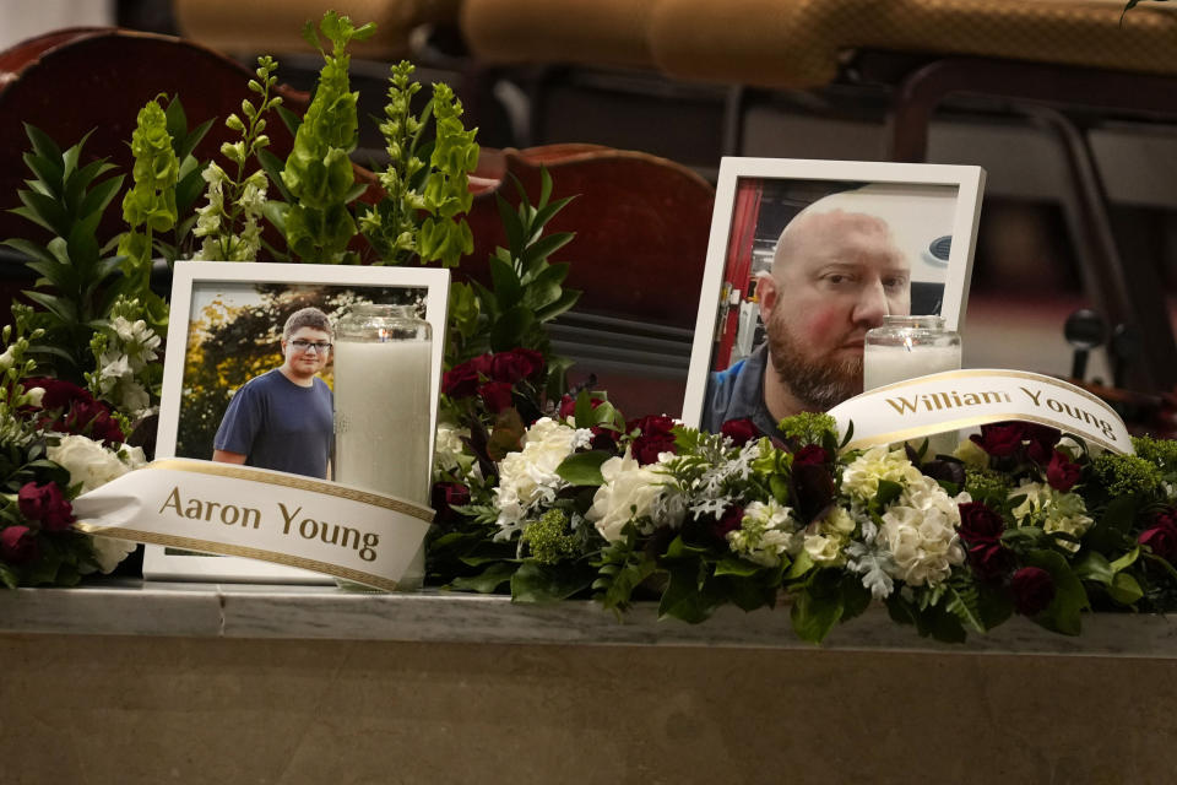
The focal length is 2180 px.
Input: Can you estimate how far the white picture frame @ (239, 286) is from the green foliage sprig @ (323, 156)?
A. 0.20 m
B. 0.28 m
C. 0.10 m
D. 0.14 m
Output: D
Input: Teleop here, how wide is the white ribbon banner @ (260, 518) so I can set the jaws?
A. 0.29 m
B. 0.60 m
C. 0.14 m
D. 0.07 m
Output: D
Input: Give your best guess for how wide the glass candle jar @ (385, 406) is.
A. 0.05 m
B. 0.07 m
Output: B
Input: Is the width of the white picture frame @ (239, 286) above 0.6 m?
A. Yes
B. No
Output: B
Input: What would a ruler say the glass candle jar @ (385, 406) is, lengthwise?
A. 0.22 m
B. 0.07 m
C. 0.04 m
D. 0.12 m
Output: A
